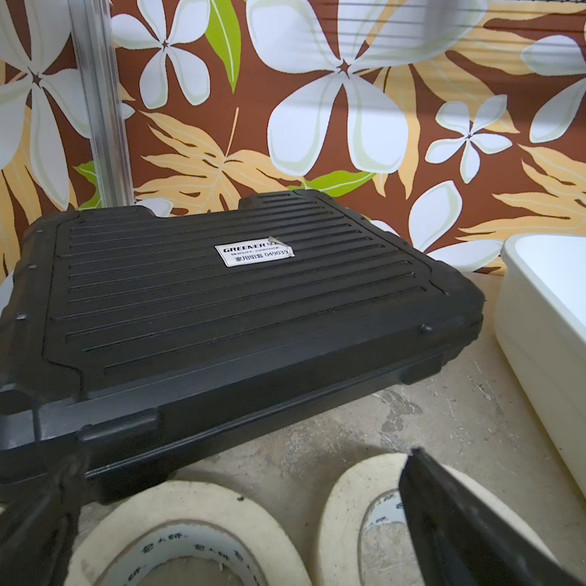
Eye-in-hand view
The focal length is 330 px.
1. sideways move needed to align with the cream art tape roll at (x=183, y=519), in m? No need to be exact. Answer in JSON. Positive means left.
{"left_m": 0.03}
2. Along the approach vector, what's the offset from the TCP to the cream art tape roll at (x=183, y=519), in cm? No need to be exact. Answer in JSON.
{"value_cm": 3}
